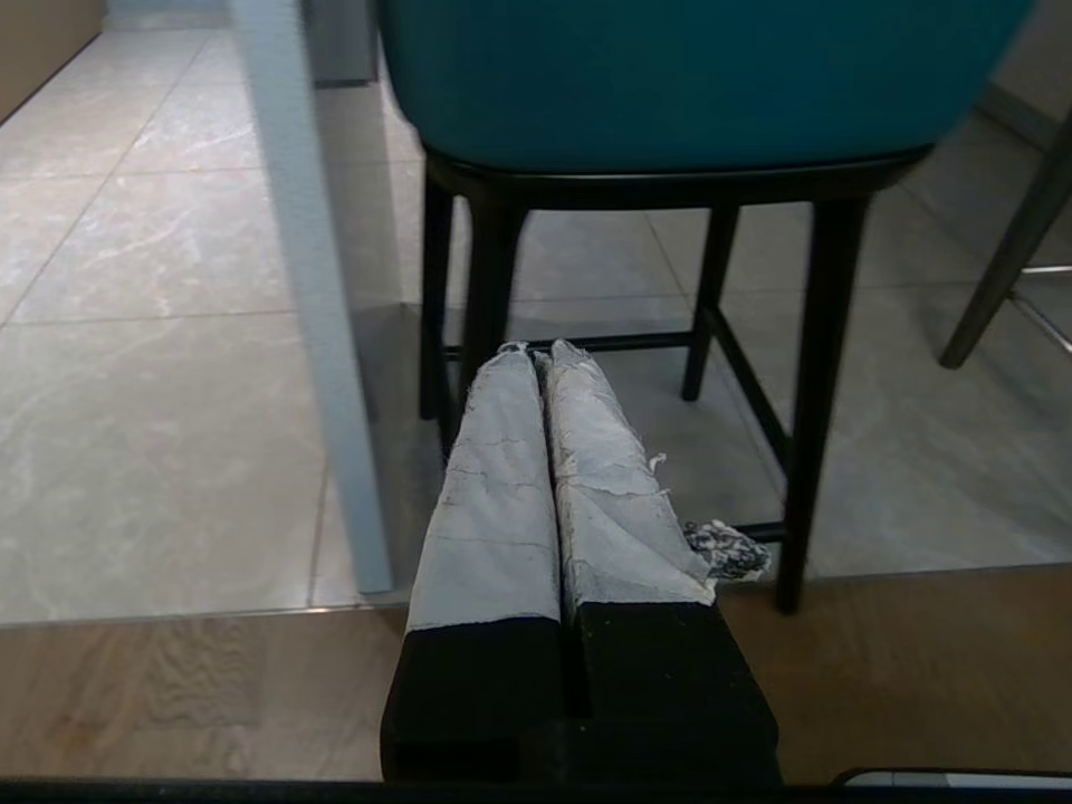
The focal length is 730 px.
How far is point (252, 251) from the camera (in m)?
1.475
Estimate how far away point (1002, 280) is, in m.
1.060
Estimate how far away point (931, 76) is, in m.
0.420
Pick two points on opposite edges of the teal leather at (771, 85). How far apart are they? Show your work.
Physical size ≈ 37.1 cm
Opposite edges: (392, 85), (983, 85)
Size in pixels = 983 − 392 = 591 px
